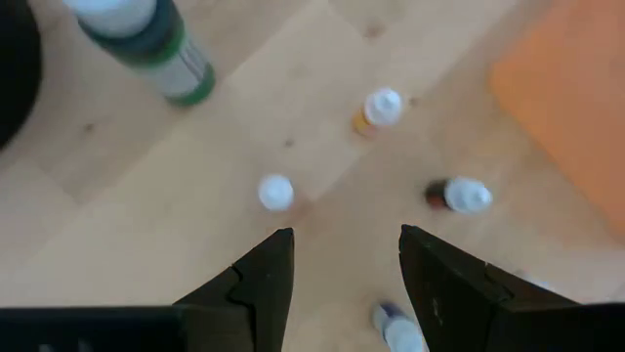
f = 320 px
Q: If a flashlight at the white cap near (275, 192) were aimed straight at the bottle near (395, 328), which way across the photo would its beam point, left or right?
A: Right.
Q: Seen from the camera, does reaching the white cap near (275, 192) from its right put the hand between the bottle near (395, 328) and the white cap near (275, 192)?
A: Yes.
